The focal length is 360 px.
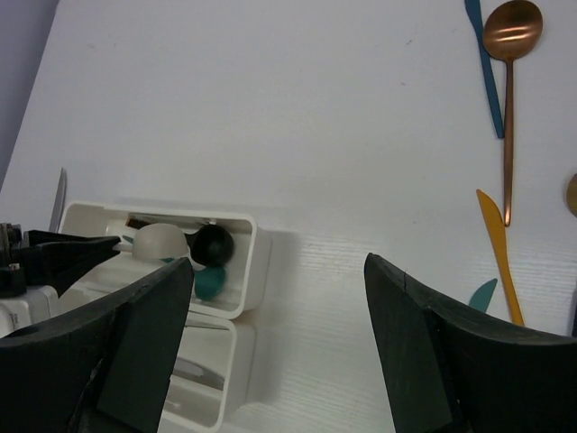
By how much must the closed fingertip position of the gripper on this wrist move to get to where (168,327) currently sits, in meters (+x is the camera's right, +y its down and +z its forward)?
(-0.036, 0.017, -0.030)

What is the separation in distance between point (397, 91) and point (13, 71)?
0.67 meters

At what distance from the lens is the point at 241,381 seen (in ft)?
1.10

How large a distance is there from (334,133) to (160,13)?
1.220 ft

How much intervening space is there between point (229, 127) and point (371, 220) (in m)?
0.22

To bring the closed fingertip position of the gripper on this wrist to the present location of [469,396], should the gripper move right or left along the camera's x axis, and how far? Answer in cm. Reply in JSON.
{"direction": "right", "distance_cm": 3.8}

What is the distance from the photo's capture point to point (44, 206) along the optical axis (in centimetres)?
54.4

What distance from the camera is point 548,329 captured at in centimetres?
28.1

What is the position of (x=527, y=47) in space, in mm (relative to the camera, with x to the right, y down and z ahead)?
(221, -159, 327)

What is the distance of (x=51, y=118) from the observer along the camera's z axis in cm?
58.9

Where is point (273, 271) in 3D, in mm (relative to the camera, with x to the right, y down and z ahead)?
(-18, 56, 379)

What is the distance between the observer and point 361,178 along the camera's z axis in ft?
1.21

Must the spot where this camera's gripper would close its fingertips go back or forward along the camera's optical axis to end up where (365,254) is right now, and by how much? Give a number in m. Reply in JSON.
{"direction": "forward", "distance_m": 0.199}

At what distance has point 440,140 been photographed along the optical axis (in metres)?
0.35

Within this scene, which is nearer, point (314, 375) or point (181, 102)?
point (314, 375)

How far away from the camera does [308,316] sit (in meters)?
0.35

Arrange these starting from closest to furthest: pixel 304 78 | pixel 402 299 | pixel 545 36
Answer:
pixel 402 299, pixel 545 36, pixel 304 78

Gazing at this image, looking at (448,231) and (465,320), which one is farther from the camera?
(448,231)

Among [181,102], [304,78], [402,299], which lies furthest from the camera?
[181,102]

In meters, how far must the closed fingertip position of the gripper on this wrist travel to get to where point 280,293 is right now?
0.23

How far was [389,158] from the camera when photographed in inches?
14.24

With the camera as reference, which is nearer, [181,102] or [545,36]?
[545,36]

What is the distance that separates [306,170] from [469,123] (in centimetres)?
16.8

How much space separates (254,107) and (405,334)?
38.7cm

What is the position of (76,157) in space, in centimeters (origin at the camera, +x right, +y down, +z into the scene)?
(-32.9, -9.5, 54.3)

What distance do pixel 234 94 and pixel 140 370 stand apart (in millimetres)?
411

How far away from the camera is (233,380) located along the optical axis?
1.038 ft
